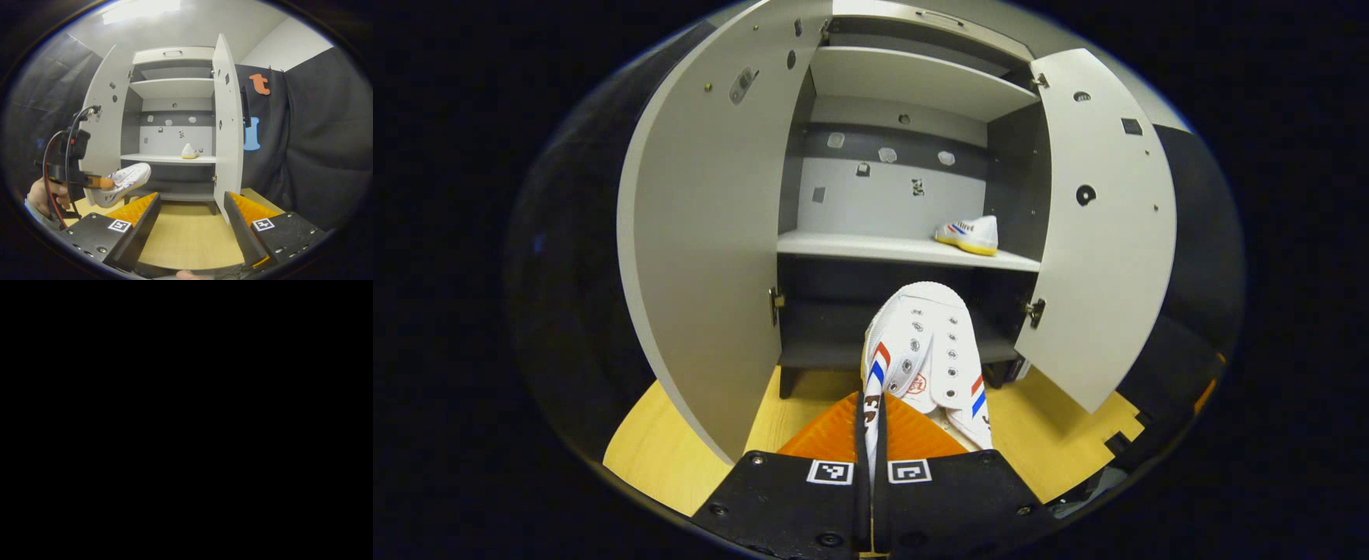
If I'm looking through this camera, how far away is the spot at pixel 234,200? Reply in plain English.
The spot at pixel 234,200 appears at a camera distance of 11.6 cm.
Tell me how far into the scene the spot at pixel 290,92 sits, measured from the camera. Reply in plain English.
The spot at pixel 290,92 is at a depth of 82.0 cm.
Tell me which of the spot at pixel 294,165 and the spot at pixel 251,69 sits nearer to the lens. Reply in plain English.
Between the spot at pixel 294,165 and the spot at pixel 251,69, the lens is nearest to the spot at pixel 294,165.
